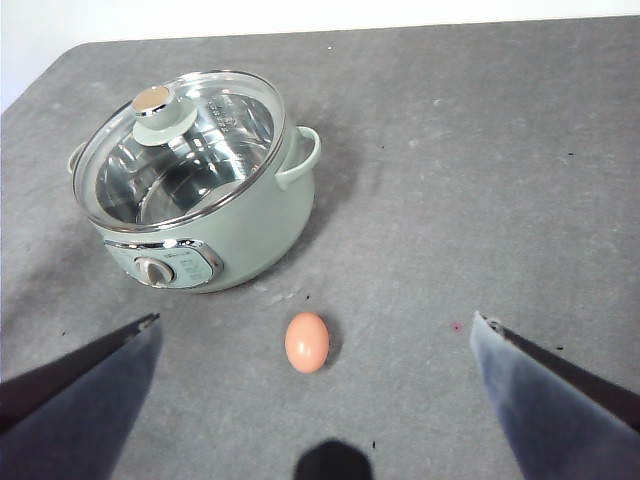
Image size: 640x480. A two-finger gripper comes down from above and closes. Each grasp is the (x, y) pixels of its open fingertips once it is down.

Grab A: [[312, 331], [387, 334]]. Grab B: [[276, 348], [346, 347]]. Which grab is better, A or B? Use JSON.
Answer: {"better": "B", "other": "finger_hits_object"}

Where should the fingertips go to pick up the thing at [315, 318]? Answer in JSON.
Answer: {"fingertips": [[281, 345], [341, 348]]}

